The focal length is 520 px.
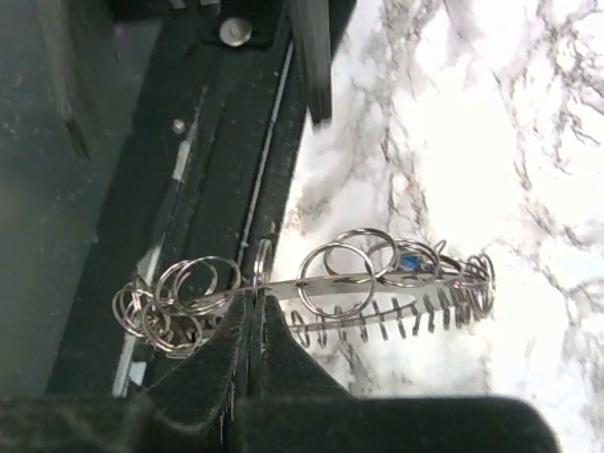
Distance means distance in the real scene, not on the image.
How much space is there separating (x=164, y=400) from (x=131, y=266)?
34.9 centimetres

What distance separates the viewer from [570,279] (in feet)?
1.154

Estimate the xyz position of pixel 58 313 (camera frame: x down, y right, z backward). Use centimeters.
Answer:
(6.9, -19.4, -40.2)

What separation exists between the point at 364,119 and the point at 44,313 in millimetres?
300

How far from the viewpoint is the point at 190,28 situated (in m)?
0.481

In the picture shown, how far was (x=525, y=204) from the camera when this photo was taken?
0.375 metres

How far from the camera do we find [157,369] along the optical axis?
377 millimetres

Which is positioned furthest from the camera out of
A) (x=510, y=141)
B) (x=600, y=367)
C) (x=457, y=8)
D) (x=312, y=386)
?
(x=457, y=8)

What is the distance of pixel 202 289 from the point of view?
1.297 feet

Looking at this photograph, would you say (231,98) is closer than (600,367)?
No

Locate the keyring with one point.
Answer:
(315, 295)

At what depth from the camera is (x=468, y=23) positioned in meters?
0.435

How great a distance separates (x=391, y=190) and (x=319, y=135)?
0.076 m

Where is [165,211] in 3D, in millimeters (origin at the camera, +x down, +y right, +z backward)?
(-12, -111, -417)

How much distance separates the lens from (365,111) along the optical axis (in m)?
0.422

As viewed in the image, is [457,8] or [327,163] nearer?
[327,163]

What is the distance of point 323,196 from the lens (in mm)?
403

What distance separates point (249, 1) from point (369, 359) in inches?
13.22
